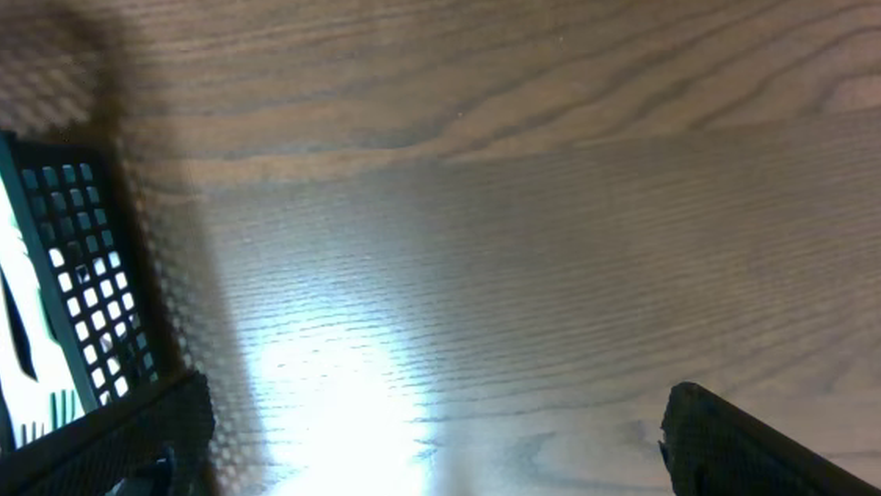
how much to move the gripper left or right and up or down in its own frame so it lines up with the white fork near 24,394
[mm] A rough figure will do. 249mm left; 146mm down.
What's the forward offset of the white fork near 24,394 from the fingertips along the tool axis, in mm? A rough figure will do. 162mm.
